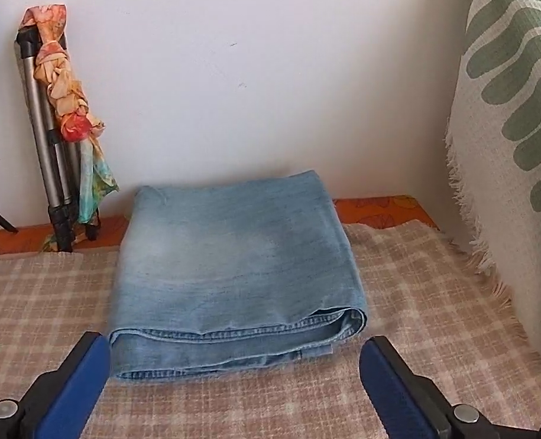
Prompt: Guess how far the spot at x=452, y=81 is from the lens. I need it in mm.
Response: 468

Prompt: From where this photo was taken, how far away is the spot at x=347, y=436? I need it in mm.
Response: 252

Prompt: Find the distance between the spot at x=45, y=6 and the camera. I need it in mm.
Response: 316

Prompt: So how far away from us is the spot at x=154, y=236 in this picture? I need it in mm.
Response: 394

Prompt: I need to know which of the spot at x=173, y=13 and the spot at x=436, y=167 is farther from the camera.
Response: spot at x=436, y=167

